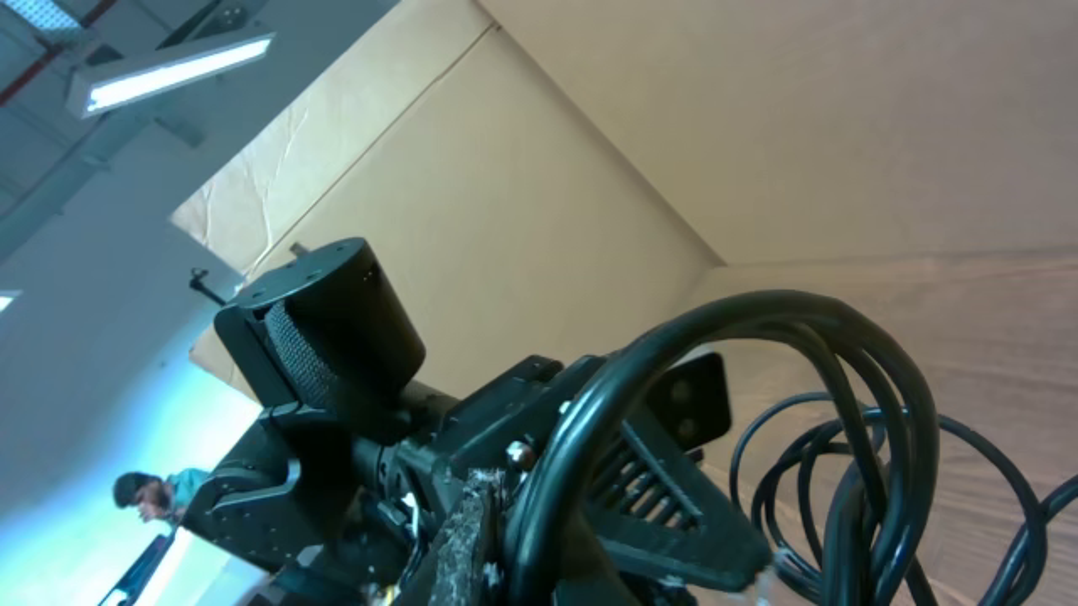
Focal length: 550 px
Q1. Find the distance between the lamp near (162,69) and the camera.
A1. Approximately 2.79 meters

Q2. The lamp near (162,69) less wide than 0.1 meters? Yes or no?
A2. No

